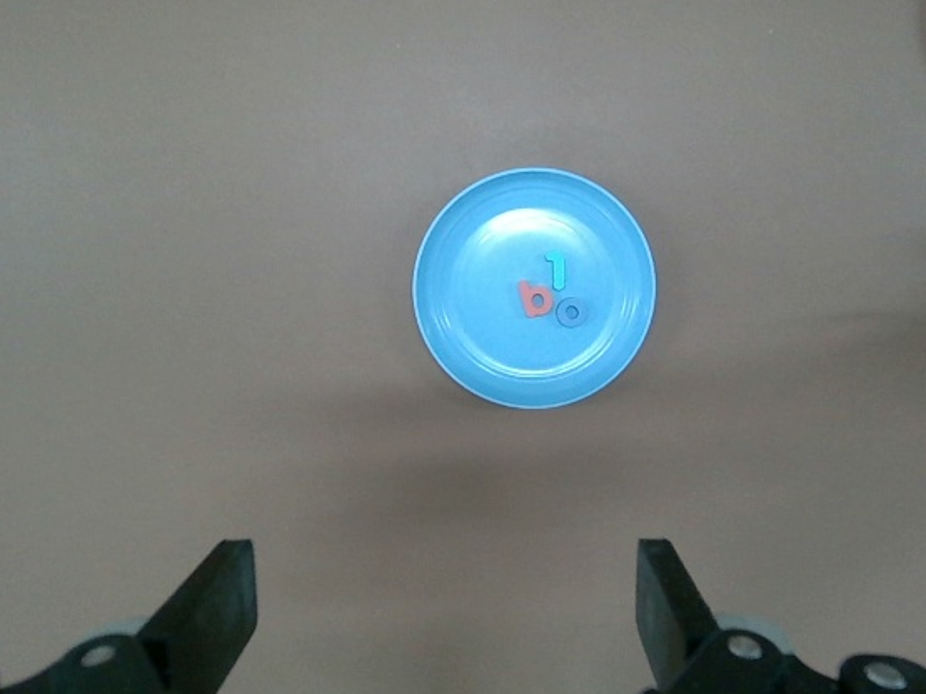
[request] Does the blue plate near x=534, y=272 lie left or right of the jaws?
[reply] Right
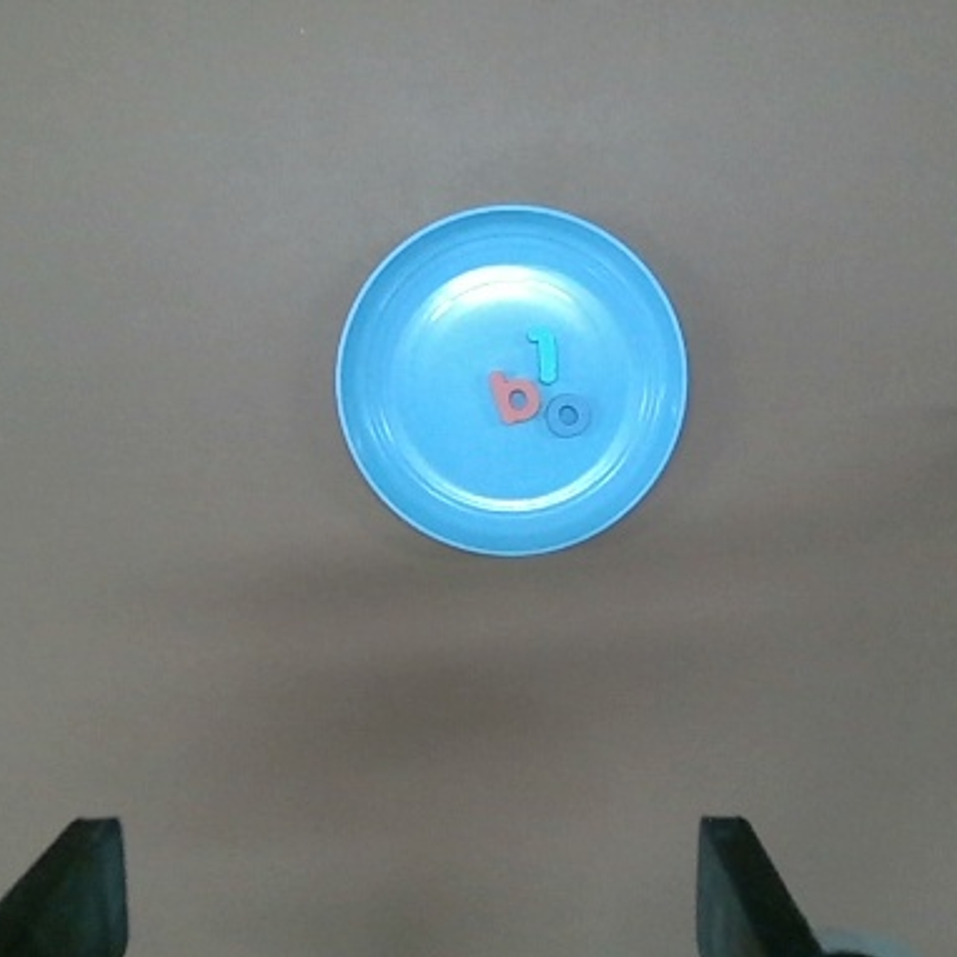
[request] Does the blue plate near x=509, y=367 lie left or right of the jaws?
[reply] Right
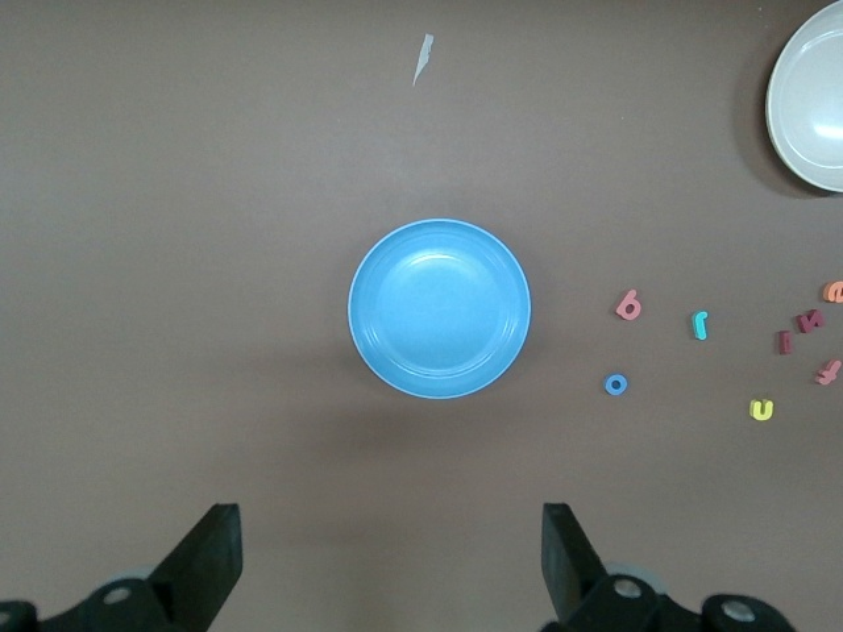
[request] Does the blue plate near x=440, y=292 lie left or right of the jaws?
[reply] Right
